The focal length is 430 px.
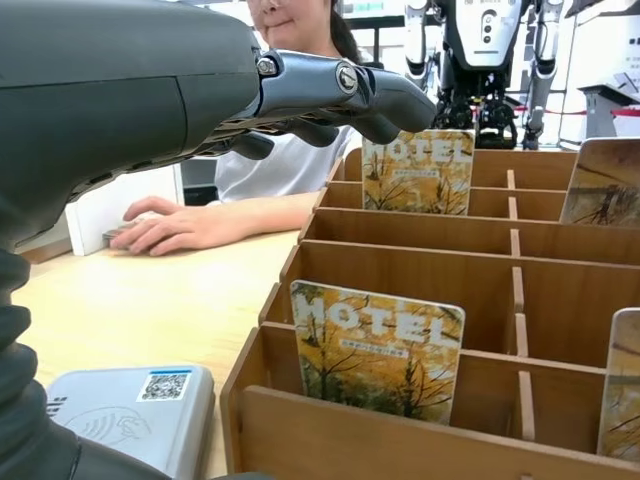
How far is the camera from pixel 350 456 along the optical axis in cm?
14.5

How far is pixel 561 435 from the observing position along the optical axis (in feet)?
0.485

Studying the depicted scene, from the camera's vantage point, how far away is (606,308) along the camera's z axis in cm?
17.5

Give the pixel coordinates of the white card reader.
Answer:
(134, 410)

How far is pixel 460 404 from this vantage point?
154 millimetres

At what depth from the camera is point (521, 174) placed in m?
0.231
